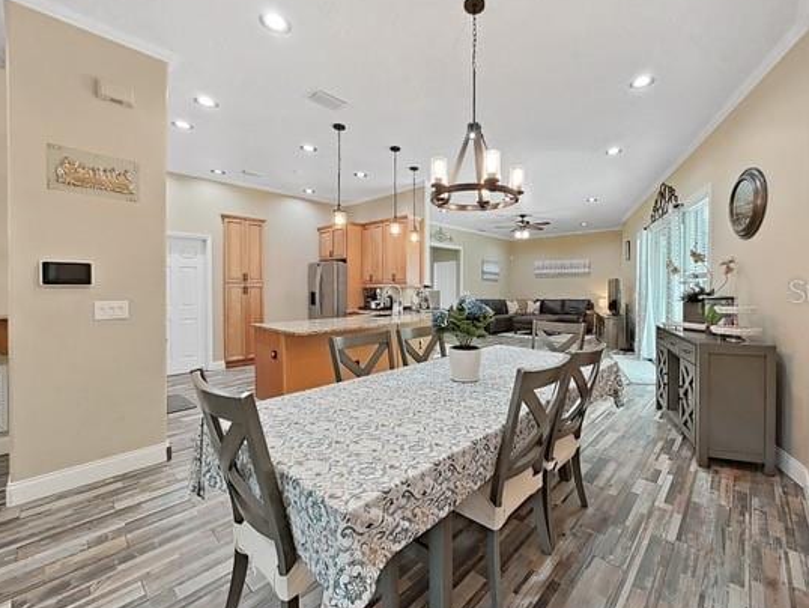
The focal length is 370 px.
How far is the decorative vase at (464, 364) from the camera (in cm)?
215.4
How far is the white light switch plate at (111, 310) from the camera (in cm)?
258.8
